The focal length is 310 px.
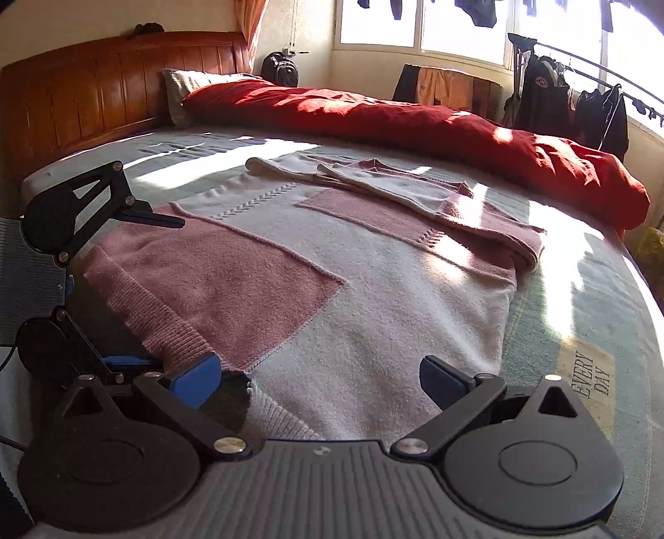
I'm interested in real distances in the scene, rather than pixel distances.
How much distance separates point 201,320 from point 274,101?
1.023 m

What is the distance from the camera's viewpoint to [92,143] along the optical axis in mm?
1012

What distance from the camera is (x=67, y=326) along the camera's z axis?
0.155m

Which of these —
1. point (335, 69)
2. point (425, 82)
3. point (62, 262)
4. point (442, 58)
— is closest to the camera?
point (62, 262)

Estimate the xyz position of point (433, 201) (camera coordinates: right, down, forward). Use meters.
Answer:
(0.154, -0.114, 0.396)

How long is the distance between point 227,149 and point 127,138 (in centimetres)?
70.3

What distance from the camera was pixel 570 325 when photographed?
0.238 meters

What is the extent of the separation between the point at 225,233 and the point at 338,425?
242 mm

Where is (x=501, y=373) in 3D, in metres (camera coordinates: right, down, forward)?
(0.136, 0.067, 0.198)

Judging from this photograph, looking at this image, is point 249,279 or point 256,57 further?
point 256,57

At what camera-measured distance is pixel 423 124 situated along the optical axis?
731mm

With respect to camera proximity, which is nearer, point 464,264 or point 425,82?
point 464,264

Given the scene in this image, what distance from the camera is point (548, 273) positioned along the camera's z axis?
316 millimetres

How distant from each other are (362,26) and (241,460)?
3.051 metres

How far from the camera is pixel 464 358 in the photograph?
0.668 ft

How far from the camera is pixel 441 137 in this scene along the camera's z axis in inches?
28.01

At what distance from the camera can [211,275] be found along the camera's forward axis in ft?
0.889

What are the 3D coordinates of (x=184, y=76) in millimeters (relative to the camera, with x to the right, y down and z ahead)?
(-693, -1057, 1198)

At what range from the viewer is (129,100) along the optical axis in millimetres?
1088

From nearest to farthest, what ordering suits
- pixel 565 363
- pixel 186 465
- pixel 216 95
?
pixel 186 465, pixel 565 363, pixel 216 95

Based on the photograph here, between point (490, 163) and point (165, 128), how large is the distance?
1.316 m

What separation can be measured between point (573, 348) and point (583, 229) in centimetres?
44.6

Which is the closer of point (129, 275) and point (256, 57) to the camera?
point (129, 275)
